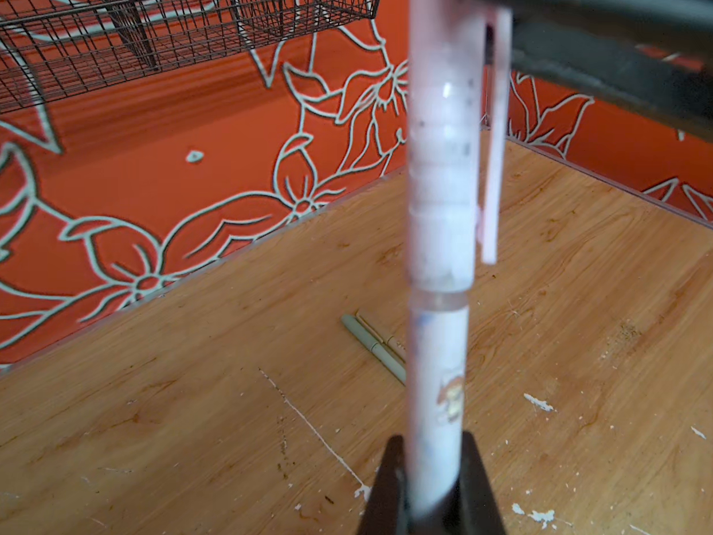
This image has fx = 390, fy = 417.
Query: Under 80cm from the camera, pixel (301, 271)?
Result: Yes.
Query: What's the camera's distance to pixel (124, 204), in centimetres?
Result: 52.1cm.
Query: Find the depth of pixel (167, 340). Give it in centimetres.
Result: 50.5cm.
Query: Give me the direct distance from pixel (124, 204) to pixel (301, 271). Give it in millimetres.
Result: 221mm.
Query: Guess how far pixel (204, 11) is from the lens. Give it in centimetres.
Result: 44.7cm.
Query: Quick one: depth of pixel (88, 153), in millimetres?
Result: 475mm.
